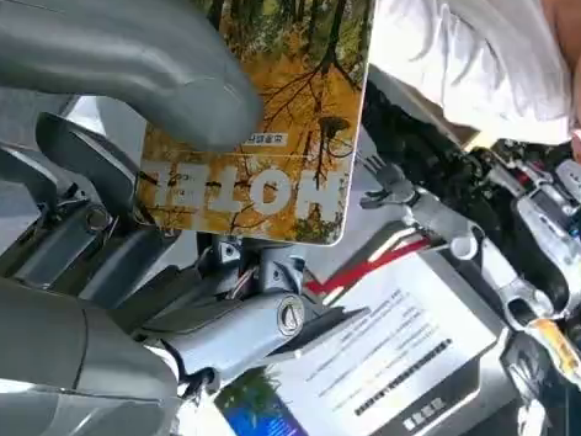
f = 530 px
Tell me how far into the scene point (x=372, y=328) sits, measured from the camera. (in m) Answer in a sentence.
Point (x=372, y=328) sits 7.03 m from the camera.
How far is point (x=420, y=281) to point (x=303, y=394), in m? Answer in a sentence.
Going straight from point (x=420, y=281) to point (x=303, y=394) covers 2.07 m.
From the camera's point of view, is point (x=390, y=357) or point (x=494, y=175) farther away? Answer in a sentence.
Of point (x=494, y=175) and point (x=390, y=357), the camera is farther from point (x=390, y=357).
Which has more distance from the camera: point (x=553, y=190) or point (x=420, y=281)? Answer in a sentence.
Between point (x=553, y=190) and point (x=420, y=281), the one that lies farther from the camera is point (x=420, y=281).
